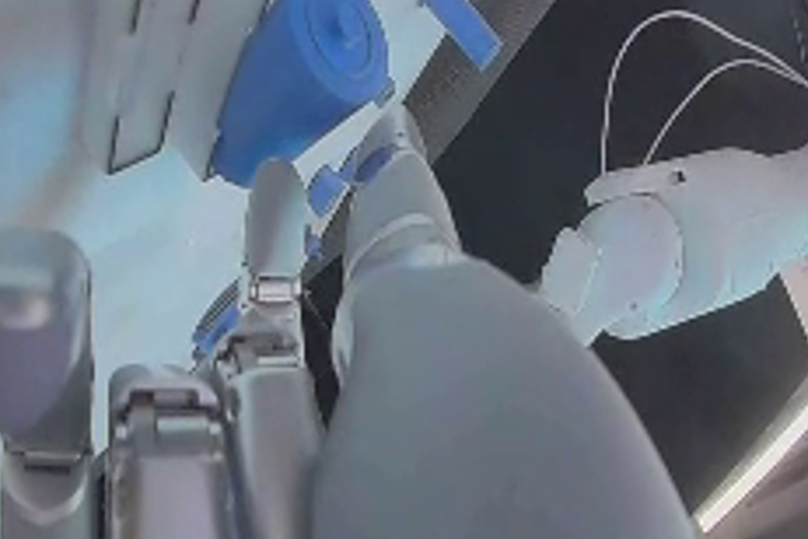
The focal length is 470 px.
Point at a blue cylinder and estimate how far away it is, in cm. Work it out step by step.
Position in the image: (316, 54)
Edge pixels: (245, 49), (342, 118)
Size in the image = sqrt((342 - 245)^2 + (118 - 49)^2) = 119 px
Real size ≈ 3.0 cm
Distance = focal length * real size / size in the image = 470 * 3.0 / 119 = 11.8 cm
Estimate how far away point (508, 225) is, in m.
0.825
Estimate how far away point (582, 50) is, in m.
0.643
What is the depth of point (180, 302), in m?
0.264
